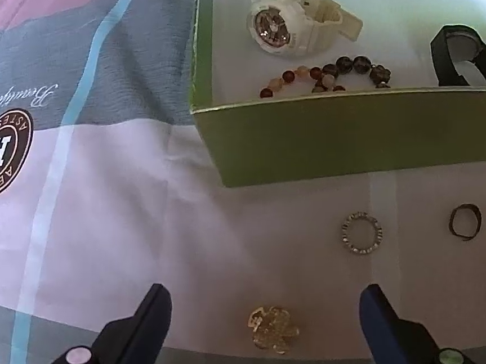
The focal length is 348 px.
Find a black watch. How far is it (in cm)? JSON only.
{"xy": [459, 55], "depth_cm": 20.2}
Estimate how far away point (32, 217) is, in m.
0.20
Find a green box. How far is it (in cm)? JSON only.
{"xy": [405, 136], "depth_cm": 15.1}
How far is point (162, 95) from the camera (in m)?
0.22
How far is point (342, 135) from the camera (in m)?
0.15
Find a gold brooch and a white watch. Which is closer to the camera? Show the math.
Gold brooch: at (271, 329), depth: about 16.0 cm
White watch: at (292, 19), depth: about 18.8 cm
Comparison: 16.0 < 18.8
Answer: gold brooch
